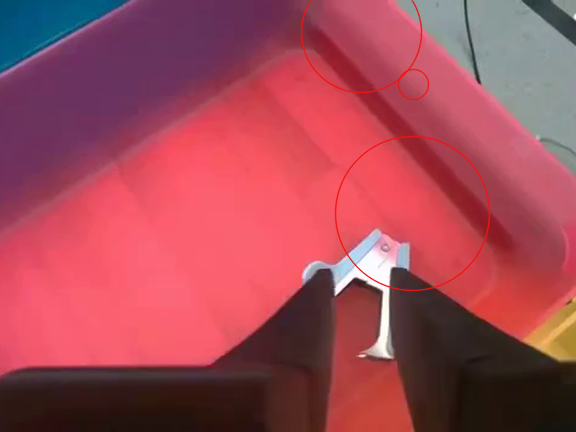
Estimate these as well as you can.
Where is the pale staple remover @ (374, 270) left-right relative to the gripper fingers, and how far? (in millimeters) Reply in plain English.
Roughly 10 mm right.
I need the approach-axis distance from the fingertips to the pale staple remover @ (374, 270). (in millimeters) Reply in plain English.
Approximately 53 mm.
